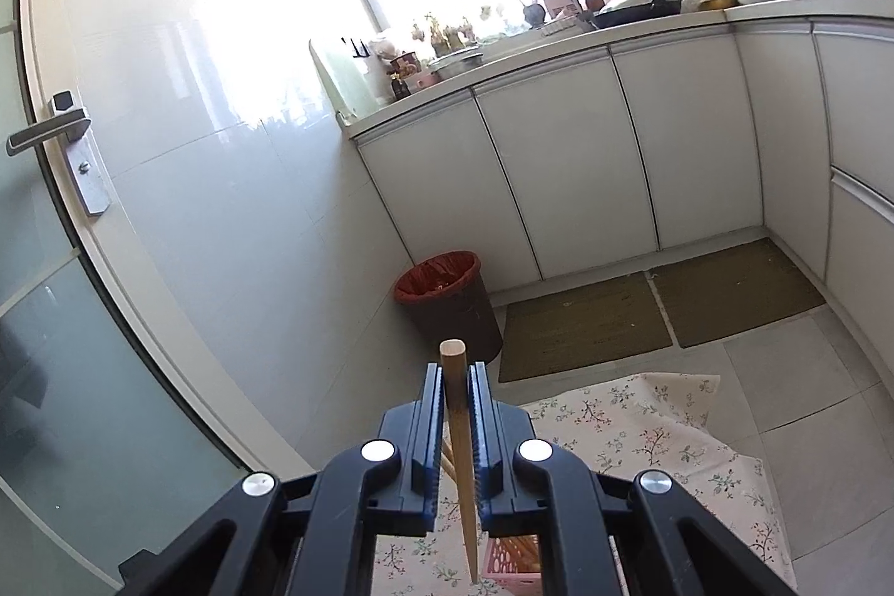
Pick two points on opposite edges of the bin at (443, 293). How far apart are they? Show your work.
Actual size ≈ 22.3 cm
Opposite edges: (413, 322), (489, 301)
Apparent size = √((489 - 413)² + (322 - 301)²) = 79 px
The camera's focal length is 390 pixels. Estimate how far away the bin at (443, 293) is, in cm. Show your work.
Depth = focal length × actual size / apparent size = 390 × 22.3 / 79 = 110.1 cm
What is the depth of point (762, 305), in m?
0.828
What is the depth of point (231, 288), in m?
0.624
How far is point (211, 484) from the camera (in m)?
0.385
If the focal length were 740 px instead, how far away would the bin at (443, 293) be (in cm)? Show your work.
Depth = focal length × actual size / apparent size = 740 × 22.3 / 79 = 208.9 cm
